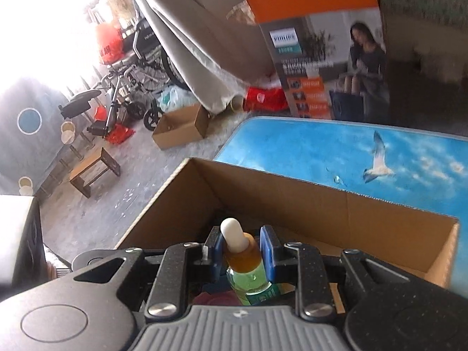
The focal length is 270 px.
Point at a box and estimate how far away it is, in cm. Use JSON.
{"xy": [186, 125], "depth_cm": 141.9}
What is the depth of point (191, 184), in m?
0.359
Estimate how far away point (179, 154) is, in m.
1.456
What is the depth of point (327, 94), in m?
1.006
